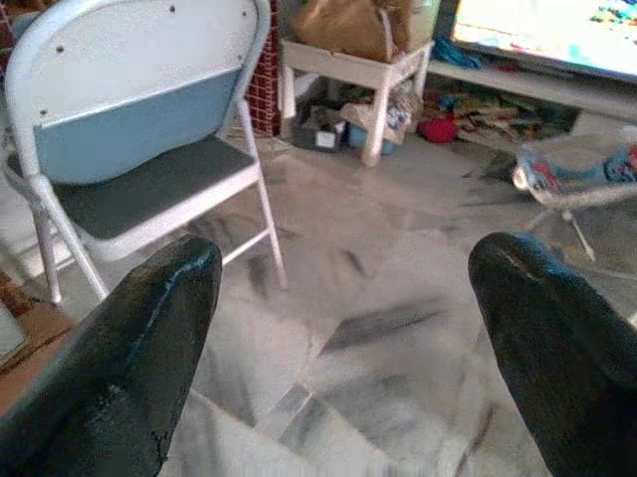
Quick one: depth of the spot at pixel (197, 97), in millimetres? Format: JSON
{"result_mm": 745}
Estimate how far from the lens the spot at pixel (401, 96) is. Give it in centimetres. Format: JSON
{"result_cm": 160.6}
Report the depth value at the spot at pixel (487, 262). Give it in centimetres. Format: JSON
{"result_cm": 9.3}
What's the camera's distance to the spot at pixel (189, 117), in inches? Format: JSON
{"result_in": 30.9}
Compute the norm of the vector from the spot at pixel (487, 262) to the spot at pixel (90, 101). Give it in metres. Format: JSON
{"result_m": 0.608}
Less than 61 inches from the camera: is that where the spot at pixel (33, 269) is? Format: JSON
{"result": true}
